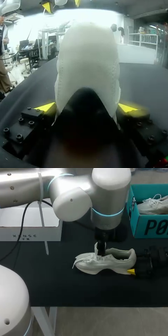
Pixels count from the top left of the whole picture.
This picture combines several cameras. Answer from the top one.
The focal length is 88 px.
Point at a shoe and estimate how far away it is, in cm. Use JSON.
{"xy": [88, 64], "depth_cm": 7.3}
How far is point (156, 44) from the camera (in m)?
2.423
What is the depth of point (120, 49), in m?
0.418
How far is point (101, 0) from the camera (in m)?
3.405
